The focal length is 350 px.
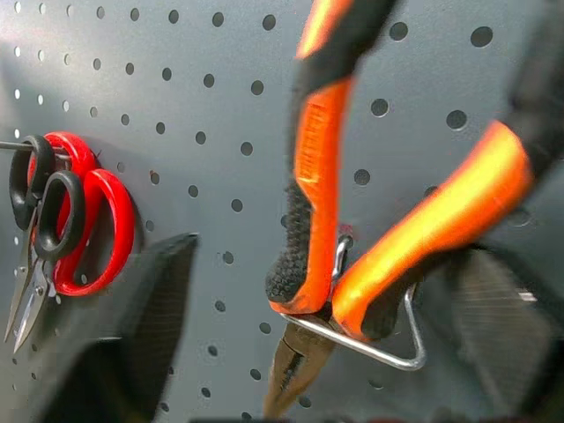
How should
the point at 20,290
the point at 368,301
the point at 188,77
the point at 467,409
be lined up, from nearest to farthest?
the point at 368,301 < the point at 467,409 < the point at 188,77 < the point at 20,290

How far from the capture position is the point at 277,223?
5.65 inches

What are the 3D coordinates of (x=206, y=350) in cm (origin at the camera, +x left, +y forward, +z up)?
(3.5, 17.1, -6.9)

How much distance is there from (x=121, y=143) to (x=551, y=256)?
0.19 metres

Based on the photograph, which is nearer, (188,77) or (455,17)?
(455,17)

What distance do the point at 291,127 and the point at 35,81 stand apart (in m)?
0.21

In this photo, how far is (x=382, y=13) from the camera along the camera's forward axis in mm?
64

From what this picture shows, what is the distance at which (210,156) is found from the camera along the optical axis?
0.508 ft

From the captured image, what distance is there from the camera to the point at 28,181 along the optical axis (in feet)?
0.60

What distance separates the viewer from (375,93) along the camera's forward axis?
0.12 meters

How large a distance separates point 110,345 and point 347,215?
0.09 m

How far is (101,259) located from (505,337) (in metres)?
0.19

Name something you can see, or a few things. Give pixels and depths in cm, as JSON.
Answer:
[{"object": "small pliers", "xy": [312, 202], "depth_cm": 7.9}]

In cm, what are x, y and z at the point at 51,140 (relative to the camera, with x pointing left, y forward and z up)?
(12.3, 18.6, 3.9)

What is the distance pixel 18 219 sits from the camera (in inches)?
7.29

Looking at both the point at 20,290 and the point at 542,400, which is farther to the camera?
the point at 20,290

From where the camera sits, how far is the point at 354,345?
96 mm

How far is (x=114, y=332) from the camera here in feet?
0.20
